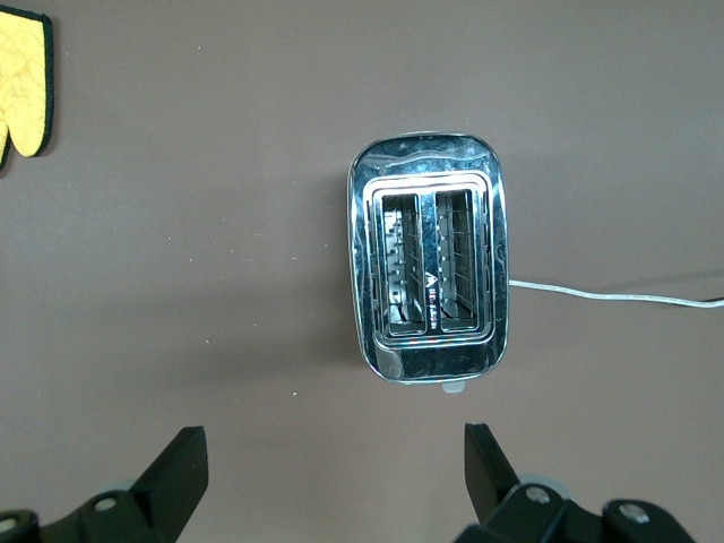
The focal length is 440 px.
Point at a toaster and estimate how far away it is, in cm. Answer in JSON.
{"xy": [425, 200], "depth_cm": 42.5}
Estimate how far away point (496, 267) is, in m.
0.43
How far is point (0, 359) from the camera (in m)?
0.62
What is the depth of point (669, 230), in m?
0.60
